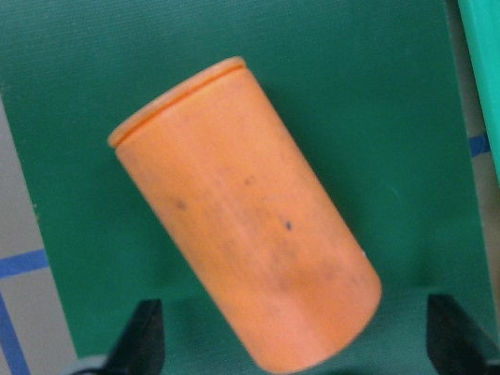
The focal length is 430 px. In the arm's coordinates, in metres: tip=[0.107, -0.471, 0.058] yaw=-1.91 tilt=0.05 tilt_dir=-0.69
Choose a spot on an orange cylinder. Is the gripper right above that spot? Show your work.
Orange cylinder: at (208, 152)
Spot straight below the gripper: (291, 307)
Gap right in the picture ~ -0.025 m
Gap up in the picture ~ 0.061 m
Picture right, in the arm's axes = (cos(yaw), sin(yaw)) = (cos(-1.91), sin(-1.91)) = (-0.333, -0.943)
Picture up, in the arm's axes = (-sin(yaw), cos(yaw)) = (0.943, -0.333)
Move = gap right * picture right + gap up * picture up = -0.025 * (-0.333, -0.943) + 0.061 * (0.943, -0.333) = (0.066, 0.003) m
New position = tip + move = (0.107, -0.471) + (0.066, 0.003) = (0.173, -0.468) m
Length of the move = sqrt(0.066**2 + 0.003**2) = 0.066 m
Lined up (within 0.02 m)? 0.066 >= 0.02, so no
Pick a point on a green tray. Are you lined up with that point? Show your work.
Green tray: at (99, 17)
Spot straight below the gripper: (291, 307)
Gap right in the picture ~ -0.062 m
Gap up in the picture ~ 0.103 m
Picture right, in the arm's axes = (cos(yaw), sin(yaw)) = (cos(-1.91), sin(-1.91)) = (-0.333, -0.943)
Picture up, in the arm's axes = (-sin(yaw), cos(yaw)) = (0.943, -0.333)
Move = gap right * picture right + gap up * picture up = -0.062 * (-0.333, -0.943) + 0.103 * (0.943, -0.333) = (0.118, 0.024) m
New position = tip + move = (0.107, -0.471) + (0.118, 0.024) = (0.225, -0.447) m
Length of the move = sqrt(0.118**2 + 0.024**2) = 0.120 m
Lined up (within 0.02 m)? 0.120 >= 0.02, so no
